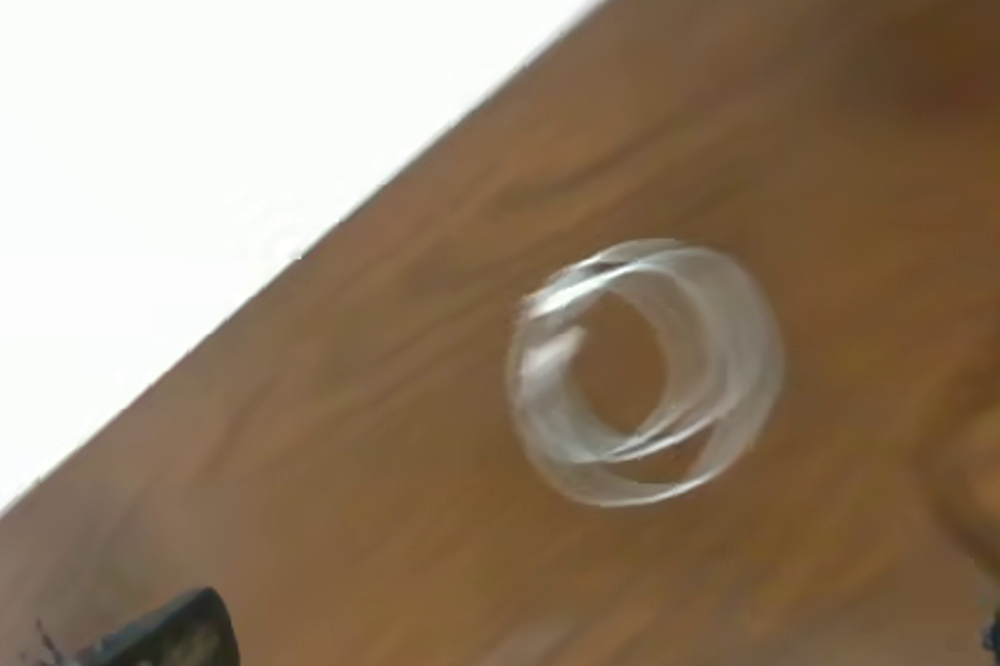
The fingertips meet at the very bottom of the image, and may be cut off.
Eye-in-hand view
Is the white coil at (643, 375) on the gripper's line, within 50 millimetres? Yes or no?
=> No
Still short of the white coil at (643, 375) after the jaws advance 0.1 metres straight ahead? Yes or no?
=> Yes
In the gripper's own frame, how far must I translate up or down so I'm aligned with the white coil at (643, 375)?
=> Down by 89 millimetres
